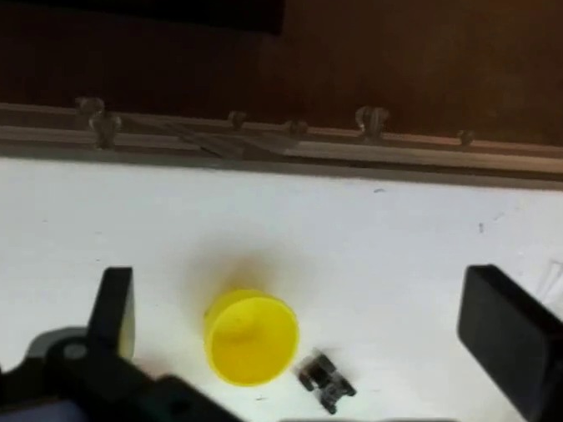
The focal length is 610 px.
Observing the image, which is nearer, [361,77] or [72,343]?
[72,343]

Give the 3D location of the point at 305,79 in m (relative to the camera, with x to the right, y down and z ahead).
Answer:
(0.049, -0.282, 1.334)

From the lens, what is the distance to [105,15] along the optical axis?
1145mm

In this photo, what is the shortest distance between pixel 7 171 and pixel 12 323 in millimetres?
94

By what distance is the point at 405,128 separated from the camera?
146.5 centimetres

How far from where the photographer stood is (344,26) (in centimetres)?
134.0

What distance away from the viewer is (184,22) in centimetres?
119.5

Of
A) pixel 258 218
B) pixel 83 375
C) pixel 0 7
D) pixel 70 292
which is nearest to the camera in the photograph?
pixel 83 375

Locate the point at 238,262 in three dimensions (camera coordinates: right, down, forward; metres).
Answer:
(-0.028, 0.033, 0.396)

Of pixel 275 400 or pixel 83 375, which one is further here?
pixel 275 400

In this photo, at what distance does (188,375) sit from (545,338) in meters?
0.302

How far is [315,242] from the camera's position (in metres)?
0.411

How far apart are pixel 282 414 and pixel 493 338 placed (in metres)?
0.303

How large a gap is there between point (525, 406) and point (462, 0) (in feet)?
4.697

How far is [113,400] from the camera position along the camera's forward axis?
3.63 inches

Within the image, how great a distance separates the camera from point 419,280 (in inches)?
17.49

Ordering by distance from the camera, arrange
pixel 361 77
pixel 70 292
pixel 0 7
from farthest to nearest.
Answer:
pixel 361 77 → pixel 0 7 → pixel 70 292

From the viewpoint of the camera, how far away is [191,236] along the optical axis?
1.252ft

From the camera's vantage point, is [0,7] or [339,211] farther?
[0,7]

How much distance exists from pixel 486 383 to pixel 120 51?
94.1 cm

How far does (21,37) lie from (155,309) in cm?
91.3

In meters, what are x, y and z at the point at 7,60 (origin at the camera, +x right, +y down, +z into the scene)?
(-0.518, -0.287, 1.098)

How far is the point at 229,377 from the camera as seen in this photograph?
0.369 m
